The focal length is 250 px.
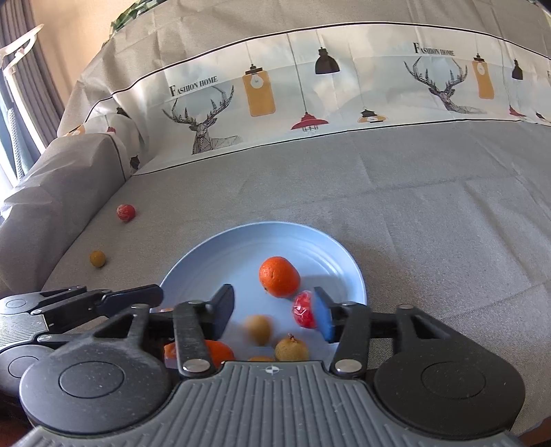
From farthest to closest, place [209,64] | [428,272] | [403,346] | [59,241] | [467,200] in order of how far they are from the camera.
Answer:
1. [209,64]
2. [59,241]
3. [467,200]
4. [428,272]
5. [403,346]

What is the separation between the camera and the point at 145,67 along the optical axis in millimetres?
511

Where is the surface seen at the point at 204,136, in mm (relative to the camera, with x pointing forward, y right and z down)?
(578, -162, -226)

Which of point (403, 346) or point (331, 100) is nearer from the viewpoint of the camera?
point (403, 346)

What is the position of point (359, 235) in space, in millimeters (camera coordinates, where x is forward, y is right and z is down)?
(277, 96, 5)

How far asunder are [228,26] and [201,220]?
1.566ft

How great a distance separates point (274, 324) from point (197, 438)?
0.622ft

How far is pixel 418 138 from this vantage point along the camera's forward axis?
0.400 m

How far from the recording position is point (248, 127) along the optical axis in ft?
1.855

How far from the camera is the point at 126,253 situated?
1.141 ft

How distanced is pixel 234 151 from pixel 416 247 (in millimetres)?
404

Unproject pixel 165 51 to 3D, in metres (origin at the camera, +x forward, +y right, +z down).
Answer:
(0.496, -0.268, -0.452)

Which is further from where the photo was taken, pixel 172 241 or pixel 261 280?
pixel 172 241

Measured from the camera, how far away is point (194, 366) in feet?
0.187

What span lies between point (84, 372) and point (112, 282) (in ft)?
1.045

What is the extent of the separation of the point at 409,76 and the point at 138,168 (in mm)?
723

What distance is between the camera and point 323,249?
24.9cm

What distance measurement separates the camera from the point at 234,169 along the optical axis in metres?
0.460

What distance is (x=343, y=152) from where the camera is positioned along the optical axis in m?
0.414

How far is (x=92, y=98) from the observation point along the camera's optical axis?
1.784 feet

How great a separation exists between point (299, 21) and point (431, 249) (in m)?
0.553

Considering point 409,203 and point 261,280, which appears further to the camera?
point 409,203

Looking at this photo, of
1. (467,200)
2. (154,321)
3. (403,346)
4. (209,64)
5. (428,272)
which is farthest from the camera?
(209,64)
